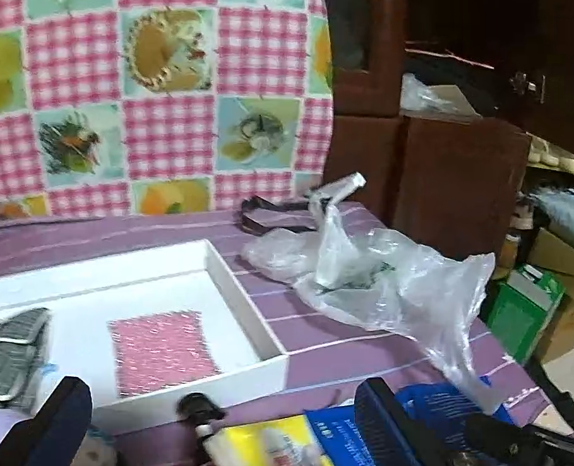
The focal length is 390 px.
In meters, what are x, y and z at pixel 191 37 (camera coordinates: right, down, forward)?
(-0.109, -0.250, 0.435)

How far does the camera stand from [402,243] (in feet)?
1.118

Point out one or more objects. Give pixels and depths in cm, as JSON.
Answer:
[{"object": "purple tablecloth", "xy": [340, 340], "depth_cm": 34.8}]

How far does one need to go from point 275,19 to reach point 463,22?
2.006ft

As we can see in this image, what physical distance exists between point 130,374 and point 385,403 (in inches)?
9.16

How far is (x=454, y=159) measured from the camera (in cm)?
68.1

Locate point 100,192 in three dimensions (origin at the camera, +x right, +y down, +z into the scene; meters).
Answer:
(-0.265, -0.064, 0.509)

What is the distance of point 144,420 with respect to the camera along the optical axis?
23.1 cm

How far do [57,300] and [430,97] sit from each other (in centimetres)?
73.0

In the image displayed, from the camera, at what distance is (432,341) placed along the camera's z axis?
0.970 feet

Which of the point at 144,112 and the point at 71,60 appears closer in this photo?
the point at 71,60

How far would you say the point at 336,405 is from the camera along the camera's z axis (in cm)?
27.7

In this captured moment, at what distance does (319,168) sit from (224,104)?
0.612 feet

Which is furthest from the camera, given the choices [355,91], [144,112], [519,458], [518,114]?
[518,114]

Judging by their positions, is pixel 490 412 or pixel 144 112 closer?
pixel 490 412

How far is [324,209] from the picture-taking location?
39.0 cm

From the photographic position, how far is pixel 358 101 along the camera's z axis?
58.3 centimetres

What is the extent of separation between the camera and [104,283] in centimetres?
37.4
